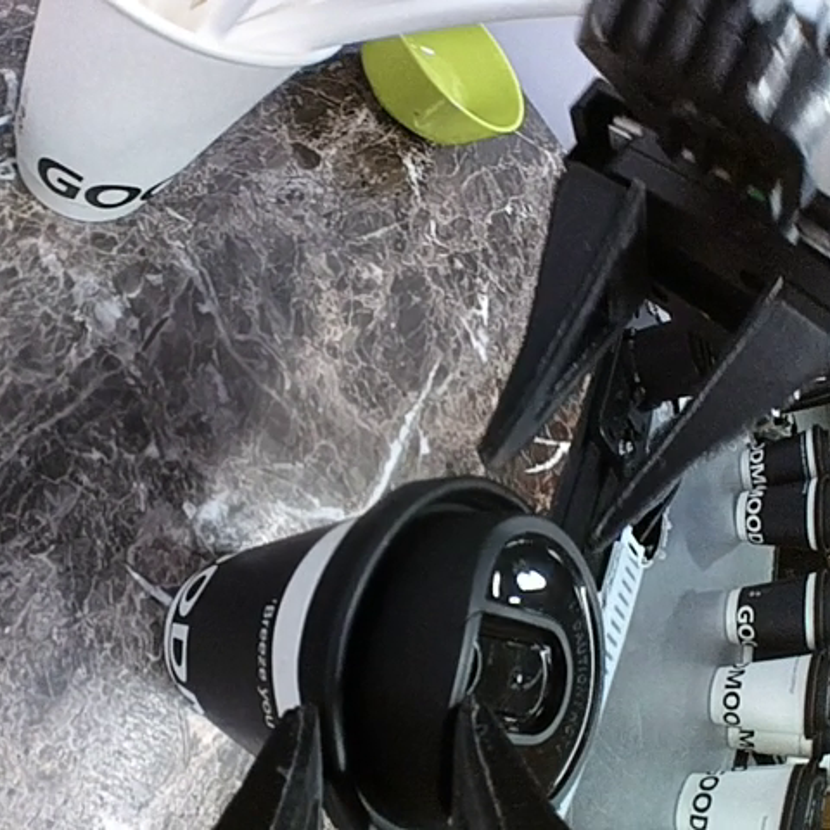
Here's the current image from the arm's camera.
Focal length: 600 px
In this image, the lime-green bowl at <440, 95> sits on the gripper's right.
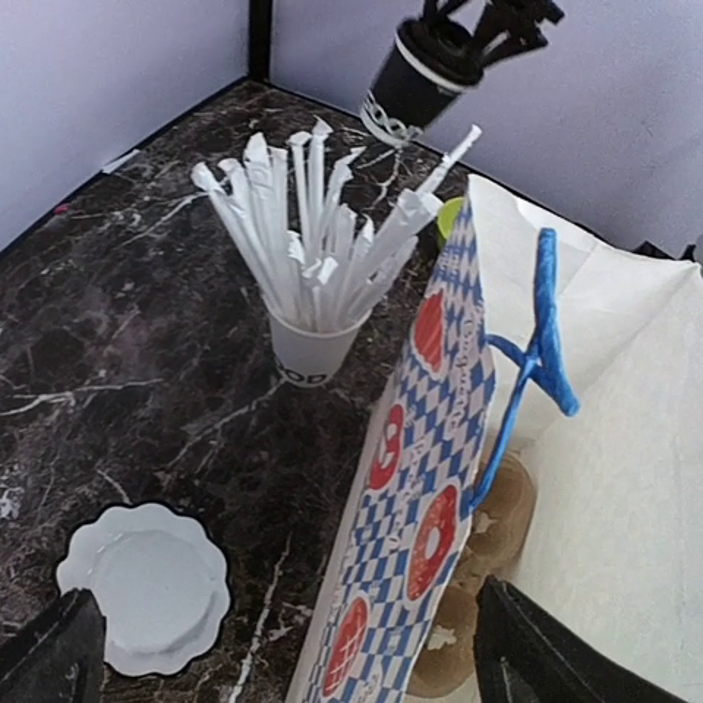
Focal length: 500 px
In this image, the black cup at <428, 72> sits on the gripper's right.
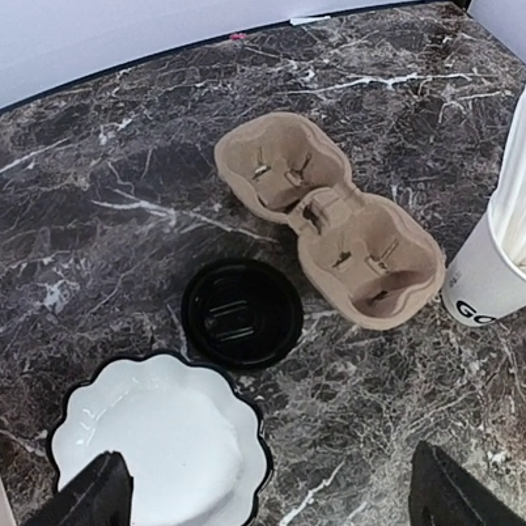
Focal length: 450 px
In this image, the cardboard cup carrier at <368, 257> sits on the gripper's right.
